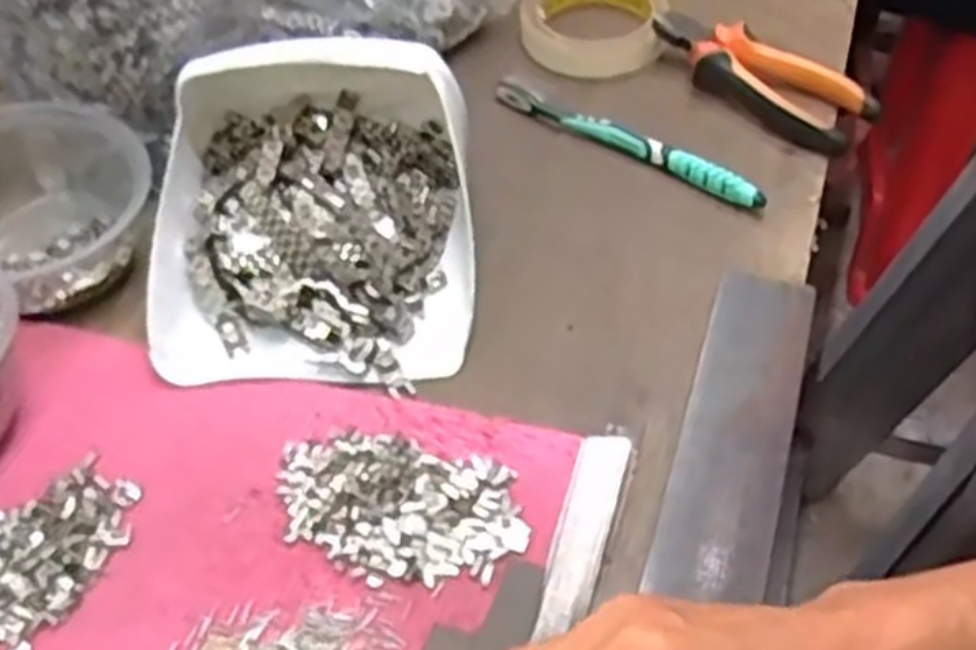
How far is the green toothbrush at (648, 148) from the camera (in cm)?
62.2
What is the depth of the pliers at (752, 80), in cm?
65.9
